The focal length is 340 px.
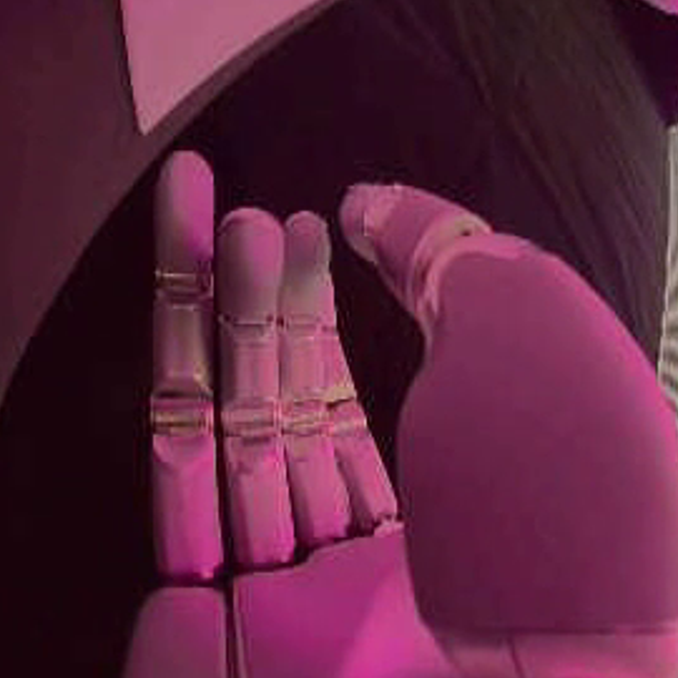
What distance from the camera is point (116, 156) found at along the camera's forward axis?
0.200m

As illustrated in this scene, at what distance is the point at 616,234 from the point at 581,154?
347 millimetres

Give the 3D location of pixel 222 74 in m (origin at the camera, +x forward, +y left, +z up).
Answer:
(0.248, 0.105, 0.176)

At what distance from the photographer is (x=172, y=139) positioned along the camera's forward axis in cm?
25.3

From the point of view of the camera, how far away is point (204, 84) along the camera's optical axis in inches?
9.32

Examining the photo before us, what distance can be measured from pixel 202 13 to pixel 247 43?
8.0cm

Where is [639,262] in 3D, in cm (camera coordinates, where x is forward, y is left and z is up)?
(118.9, -143.2, 30.5)

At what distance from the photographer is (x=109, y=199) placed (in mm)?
225

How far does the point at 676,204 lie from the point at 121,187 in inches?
105.73

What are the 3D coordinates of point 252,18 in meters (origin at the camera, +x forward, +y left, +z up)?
(0.215, 0.075, 0.193)

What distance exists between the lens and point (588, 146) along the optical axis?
1.044 meters

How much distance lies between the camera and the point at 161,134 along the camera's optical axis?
9.21 inches

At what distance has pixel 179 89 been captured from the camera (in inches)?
8.12

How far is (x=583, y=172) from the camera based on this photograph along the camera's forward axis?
3.302 ft

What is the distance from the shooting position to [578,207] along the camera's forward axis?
976 mm

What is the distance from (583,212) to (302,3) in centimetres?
119.0
